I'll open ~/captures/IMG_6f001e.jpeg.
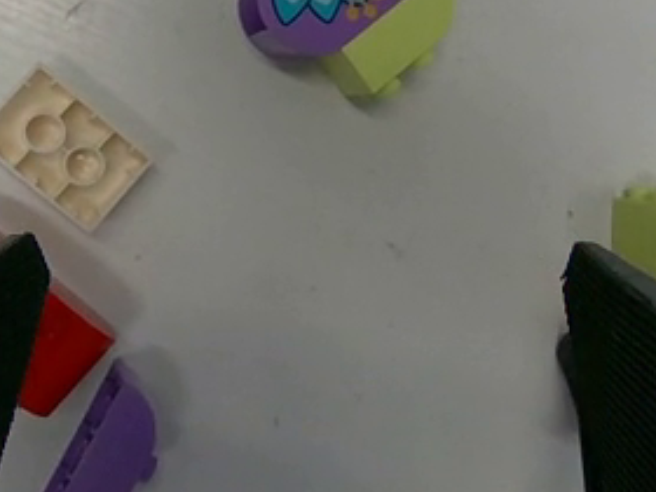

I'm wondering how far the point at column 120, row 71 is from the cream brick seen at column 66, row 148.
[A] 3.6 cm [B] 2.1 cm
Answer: [A] 3.6 cm
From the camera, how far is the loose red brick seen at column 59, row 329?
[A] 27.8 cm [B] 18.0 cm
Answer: [A] 27.8 cm
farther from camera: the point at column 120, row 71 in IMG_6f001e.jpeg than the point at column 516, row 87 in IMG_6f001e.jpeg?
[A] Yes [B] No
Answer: [B] No
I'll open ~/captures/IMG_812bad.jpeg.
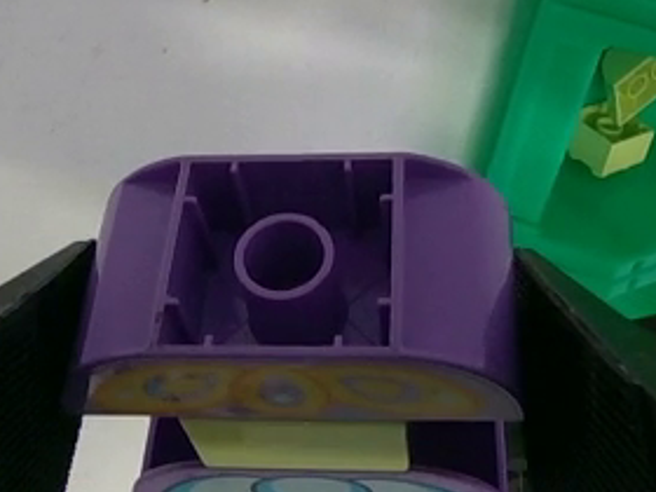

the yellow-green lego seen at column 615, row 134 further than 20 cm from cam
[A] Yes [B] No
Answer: [A] Yes
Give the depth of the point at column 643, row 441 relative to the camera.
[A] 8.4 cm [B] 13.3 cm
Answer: [A] 8.4 cm
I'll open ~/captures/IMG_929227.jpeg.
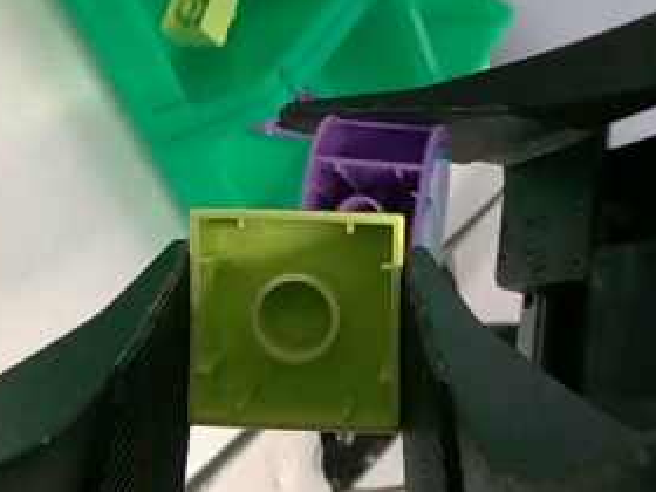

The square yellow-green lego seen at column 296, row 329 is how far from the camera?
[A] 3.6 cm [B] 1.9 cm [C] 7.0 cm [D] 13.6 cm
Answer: [D] 13.6 cm
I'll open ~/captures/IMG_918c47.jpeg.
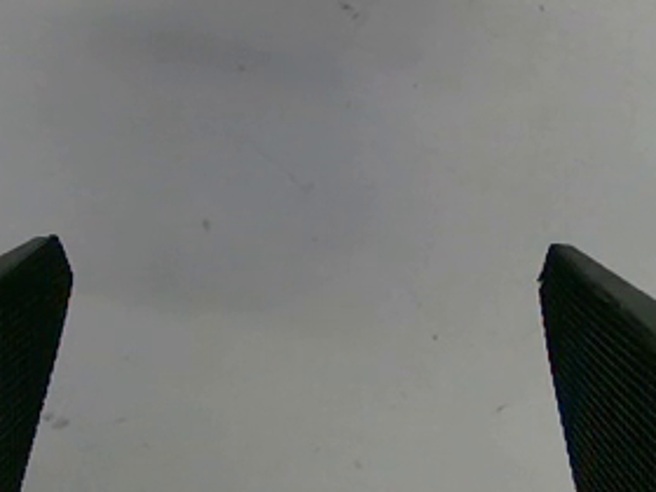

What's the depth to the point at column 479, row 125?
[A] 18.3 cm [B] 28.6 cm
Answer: [B] 28.6 cm
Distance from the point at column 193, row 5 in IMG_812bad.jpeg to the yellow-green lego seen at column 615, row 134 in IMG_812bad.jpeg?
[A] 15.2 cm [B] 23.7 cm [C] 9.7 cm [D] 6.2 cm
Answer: [B] 23.7 cm
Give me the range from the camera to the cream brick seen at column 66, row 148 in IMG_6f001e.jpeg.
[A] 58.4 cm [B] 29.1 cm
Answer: [B] 29.1 cm
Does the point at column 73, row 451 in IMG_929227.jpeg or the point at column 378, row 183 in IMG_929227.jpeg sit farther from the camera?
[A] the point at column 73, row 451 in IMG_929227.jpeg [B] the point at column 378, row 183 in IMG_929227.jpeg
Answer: [B] the point at column 378, row 183 in IMG_929227.jpeg
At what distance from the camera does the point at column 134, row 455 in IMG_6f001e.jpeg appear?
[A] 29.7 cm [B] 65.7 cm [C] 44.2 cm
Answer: [A] 29.7 cm
